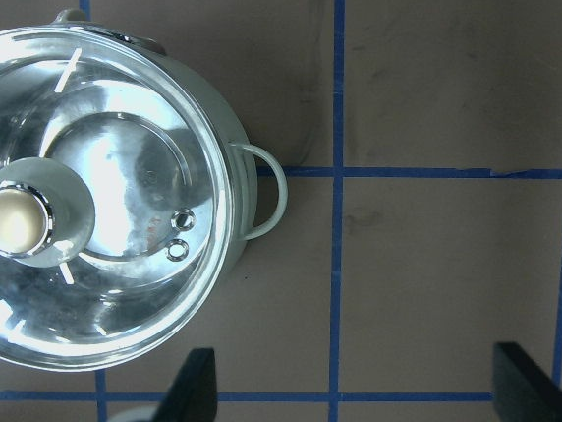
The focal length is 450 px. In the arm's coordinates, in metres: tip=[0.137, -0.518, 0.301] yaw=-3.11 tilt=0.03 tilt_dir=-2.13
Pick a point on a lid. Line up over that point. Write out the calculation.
Lid: pixel (88, 106)
Where the gripper would land: (324, 223)
Gap right in the image ≈ -0.200 m
Gap up in the image ≈ 0.115 m
Image right, in the arm's axes = (cos(yaw), sin(yaw)) = (cos(-3.11), sin(-3.11)) = (-1.000, -0.032)
Image up, in the arm's axes = (-sin(yaw), cos(yaw)) = (0.032, -1.000)
Move = gap right · image right + gap up · image up = -0.200 · (-1.000, -0.032) + 0.115 · (0.032, -1.000) = (0.204, -0.109) m
Goal = tip + move = (0.137, -0.518) + (0.204, -0.109) = (0.341, -0.627) m
Distance to move = √(0.204² + (-0.109)²) = 0.231 m
Already lined up (within 0.02 m)? 0.231 ≥ 0.02, so no
